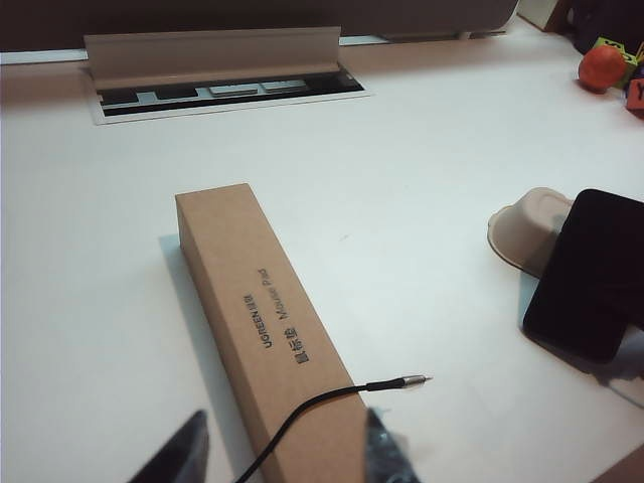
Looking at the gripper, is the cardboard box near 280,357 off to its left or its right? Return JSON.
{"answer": "left"}
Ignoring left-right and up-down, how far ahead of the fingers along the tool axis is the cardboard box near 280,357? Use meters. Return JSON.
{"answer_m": 0.169}
